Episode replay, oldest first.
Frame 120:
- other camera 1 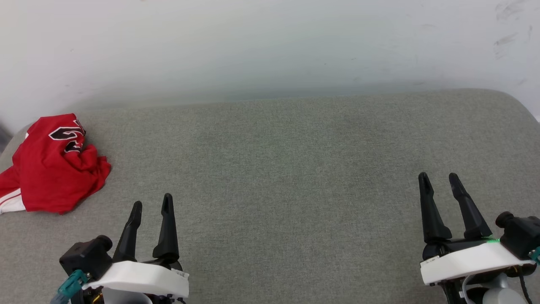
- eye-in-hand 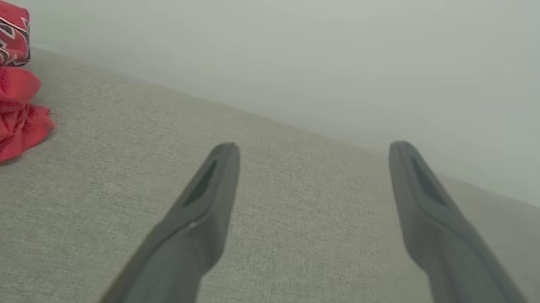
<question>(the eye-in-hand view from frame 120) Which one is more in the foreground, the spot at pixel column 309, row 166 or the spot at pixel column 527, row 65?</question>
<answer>The spot at pixel column 309, row 166.</answer>
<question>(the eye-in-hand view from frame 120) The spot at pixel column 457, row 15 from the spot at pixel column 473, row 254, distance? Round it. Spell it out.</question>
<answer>Sixty-one centimetres.</answer>
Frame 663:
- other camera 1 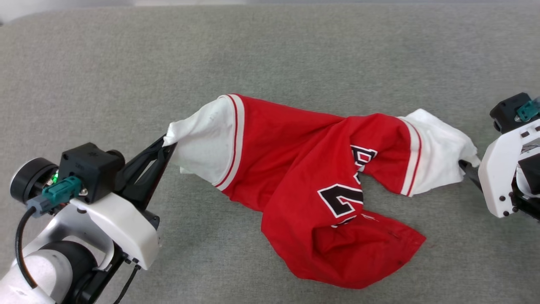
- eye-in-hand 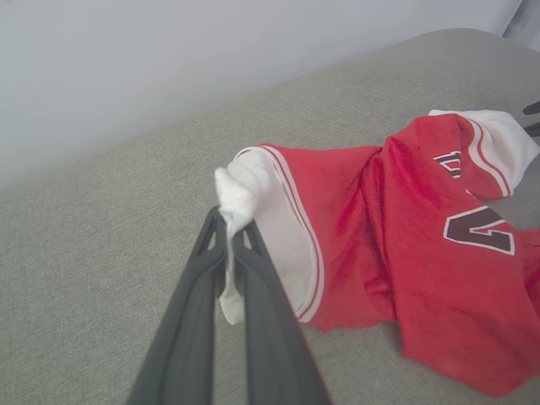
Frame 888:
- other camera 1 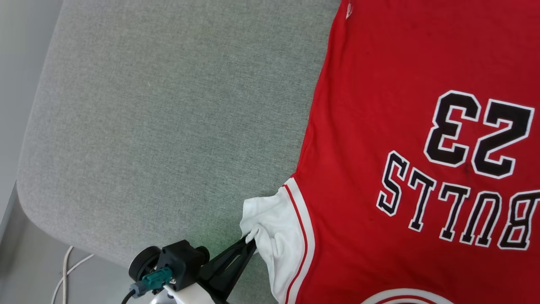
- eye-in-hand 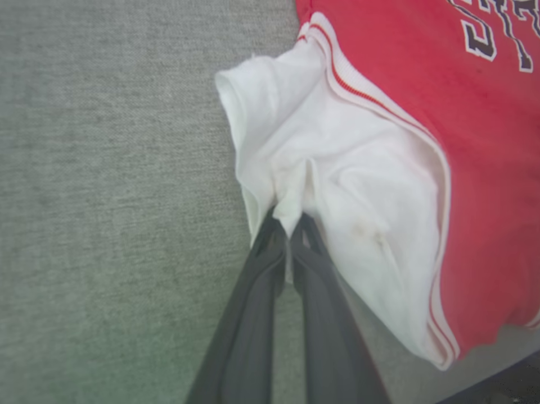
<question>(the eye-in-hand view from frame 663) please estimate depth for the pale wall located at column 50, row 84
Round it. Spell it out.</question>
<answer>Forty centimetres.</answer>
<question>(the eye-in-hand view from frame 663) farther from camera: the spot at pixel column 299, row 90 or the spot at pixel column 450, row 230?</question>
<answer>The spot at pixel column 299, row 90.</answer>
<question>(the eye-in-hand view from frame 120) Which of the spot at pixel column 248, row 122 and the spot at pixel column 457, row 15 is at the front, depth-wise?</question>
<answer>The spot at pixel column 248, row 122.</answer>
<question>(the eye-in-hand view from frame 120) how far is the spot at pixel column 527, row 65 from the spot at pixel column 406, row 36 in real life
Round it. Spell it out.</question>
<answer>Twenty-three centimetres.</answer>
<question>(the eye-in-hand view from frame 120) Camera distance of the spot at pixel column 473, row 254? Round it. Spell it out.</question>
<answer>Seven centimetres.</answer>
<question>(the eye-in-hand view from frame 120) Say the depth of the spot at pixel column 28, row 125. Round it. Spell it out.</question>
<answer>Thirty-two centimetres.</answer>
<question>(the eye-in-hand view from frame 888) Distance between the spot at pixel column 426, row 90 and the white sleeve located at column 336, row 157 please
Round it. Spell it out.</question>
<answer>Seven centimetres.</answer>
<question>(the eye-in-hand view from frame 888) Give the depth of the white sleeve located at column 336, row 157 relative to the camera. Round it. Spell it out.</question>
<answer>Eleven centimetres.</answer>
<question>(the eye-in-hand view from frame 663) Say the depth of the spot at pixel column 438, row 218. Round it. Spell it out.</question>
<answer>Twenty-four centimetres.</answer>
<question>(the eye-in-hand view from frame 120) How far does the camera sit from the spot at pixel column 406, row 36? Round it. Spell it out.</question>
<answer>Fifty-nine centimetres.</answer>
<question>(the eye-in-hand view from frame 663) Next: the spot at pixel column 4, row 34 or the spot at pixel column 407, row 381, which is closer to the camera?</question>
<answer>The spot at pixel column 407, row 381.</answer>
